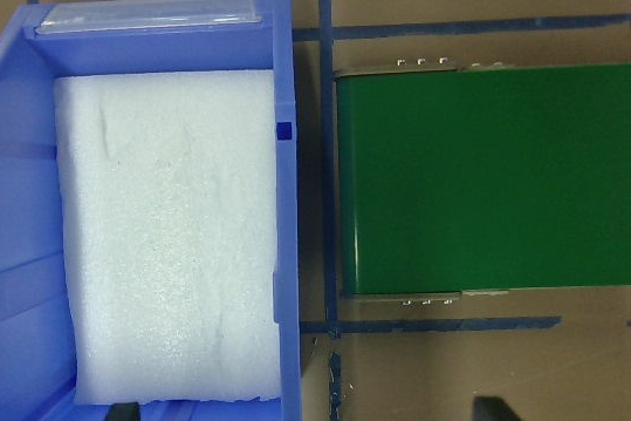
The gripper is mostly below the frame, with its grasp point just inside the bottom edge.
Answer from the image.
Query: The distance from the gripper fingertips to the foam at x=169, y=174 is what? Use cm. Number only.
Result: 28.7
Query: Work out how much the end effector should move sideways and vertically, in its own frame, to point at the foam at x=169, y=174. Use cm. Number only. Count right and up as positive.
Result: -8.4, 6.2
